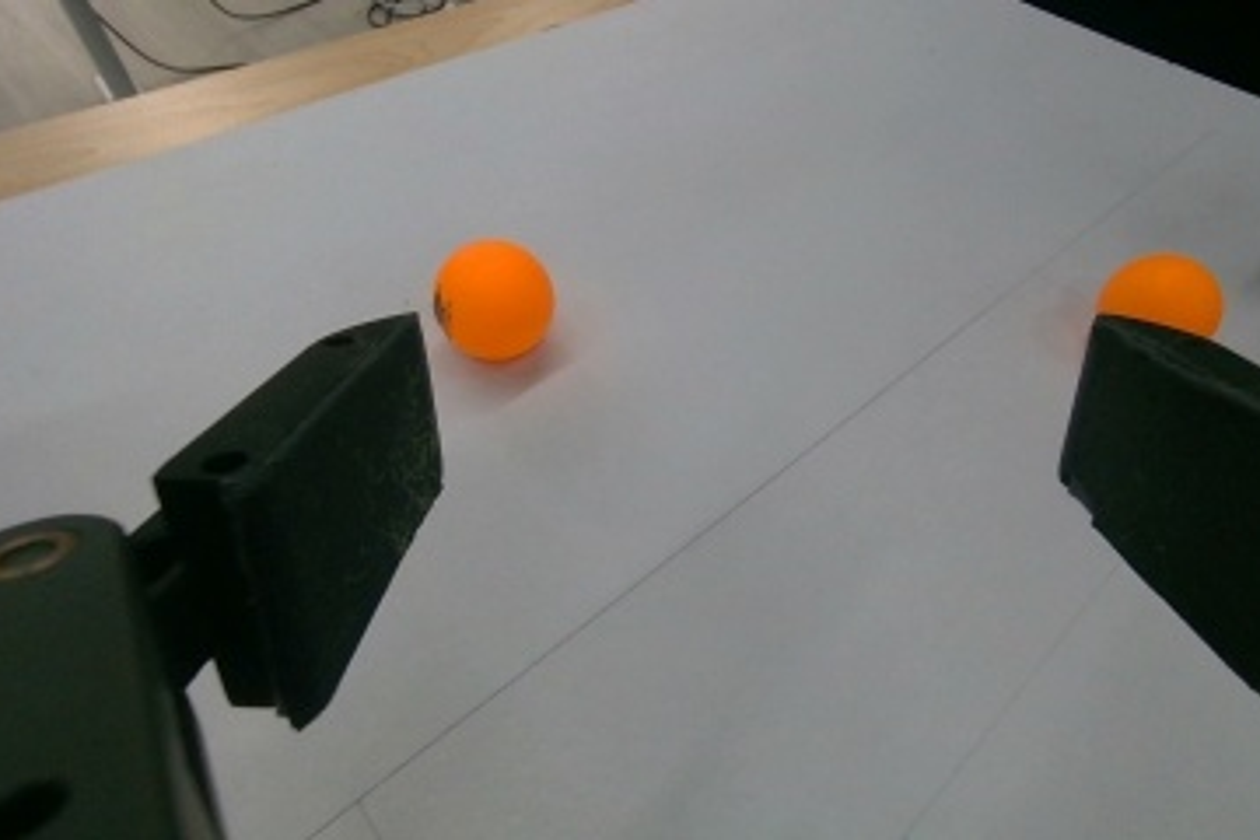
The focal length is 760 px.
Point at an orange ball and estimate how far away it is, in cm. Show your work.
Pixel: (495, 292)
Endpoints: (435, 299), (554, 299)
Size in pixels = 554 - 435 = 119 px
Real size ≈ 3.7 cm
Distance from the camera = focal length · real size / size in pixels = 760 · 3.7 / 119 = 23.6 cm
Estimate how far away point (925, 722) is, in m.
0.196
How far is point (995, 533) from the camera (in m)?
0.235
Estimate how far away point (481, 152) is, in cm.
34.5
